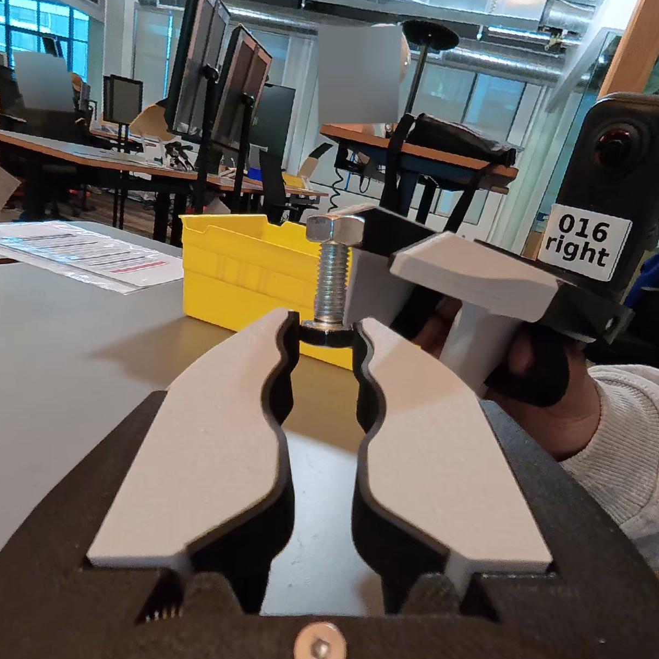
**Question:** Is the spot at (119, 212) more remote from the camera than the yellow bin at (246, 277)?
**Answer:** yes

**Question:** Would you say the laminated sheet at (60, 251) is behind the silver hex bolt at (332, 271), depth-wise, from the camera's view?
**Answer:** yes

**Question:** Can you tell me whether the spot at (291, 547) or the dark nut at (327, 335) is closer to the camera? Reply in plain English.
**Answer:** The dark nut at (327, 335) is the nearer one.

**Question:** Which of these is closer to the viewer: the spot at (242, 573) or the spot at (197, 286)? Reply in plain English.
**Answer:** the spot at (242, 573)

